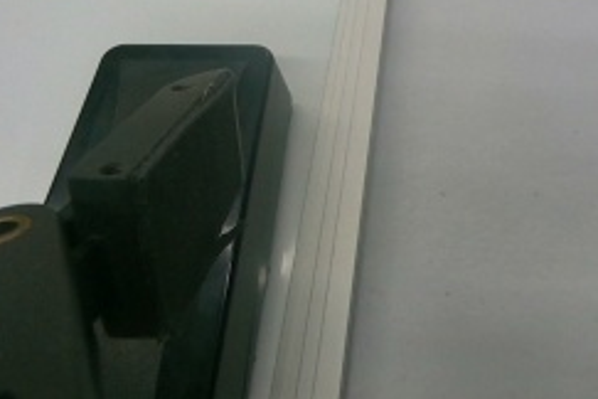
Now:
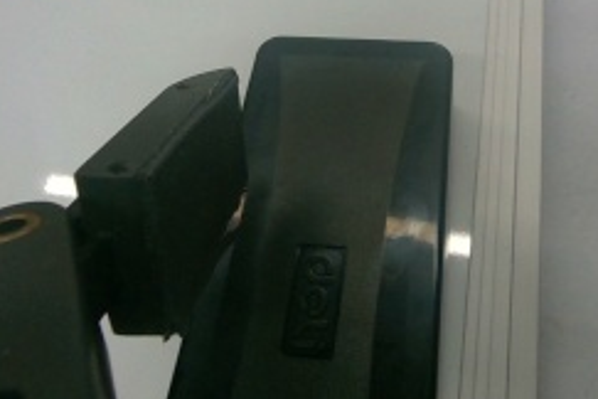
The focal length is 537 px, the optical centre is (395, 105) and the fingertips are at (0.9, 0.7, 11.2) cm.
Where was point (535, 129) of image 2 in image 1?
[366, 123]
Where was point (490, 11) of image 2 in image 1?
[339, 19]
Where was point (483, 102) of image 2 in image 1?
[324, 100]
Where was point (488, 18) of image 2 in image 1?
[336, 26]
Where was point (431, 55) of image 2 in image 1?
[254, 56]
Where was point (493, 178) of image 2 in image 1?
[325, 171]
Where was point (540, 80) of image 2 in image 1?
[374, 79]
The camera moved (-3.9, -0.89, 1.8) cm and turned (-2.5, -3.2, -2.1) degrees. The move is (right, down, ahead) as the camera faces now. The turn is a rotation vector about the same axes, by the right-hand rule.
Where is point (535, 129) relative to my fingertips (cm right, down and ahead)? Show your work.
In image 1: (366, 123)
Lens distortion: small
Corrected for the turn = (366, 123) rotated by (2.5, 3.2, 2.1) degrees = (396, 99)
Shift in x = 396 - 535 = -139 px
Pixels from centre = 396 - 395 = 1 px
Depth = (focal length · move right - pixels from centre · move ahead) / shift = (537 · (-3.9) - 1 · 1.8) / (-139) = (-2094.3 - 1.8) / (-139) = -2096.1 / (-139) = 15.1 cm
Right of the camera = (x - centre x) · depth / focal length = (535 - 395) · 15.1 / 537 = 3.9 cm
Down from the camera = (y - centre y) · depth / focal length = (129 - 105) · 15.1 / 537 = 0.7 cm
Offset = (right, down, depth) - fingertips = (3.9, 0.7, 15.1) - (0.9, 0.7, 11.2) = (3.0, 0.0, 3.9) cm
Between the fingers? no
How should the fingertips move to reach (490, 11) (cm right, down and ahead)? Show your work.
In image 1: (339, 19)
Lens distortion: small
Corrected for the turn = (339, 19) rotated by (2.5, 3.2, 2.1) degrees = (372, -6)
Shift in x = 372 - 490 = -118 px
Pixels from centre = 372 - 395 = -23 px
Depth = (focal length · move right - pixels from centre · move ahead) / shift = (537 · (-3.9) - (-23) · 1.8) / (-118) = (-2094.3 - (-41.4)) / (-118) = -2052.9 / (-118) = 17.4 cm
Right of the camera = (x - centre x) · depth / focal length = (490 - 395) · 17.4 / 537 = 3.1 cm
Down from the camera = (y - centre y) · depth / focal length = (11 - 105) · 17.4 / 537 = -3.0 cm
Offset = (right, down, depth) - fingertips = (3.1, -3.0, 17.4) - (0.9, 0.7, 11.2) = (2.2, -3.7, 6.2) cm
Between the fingers? no
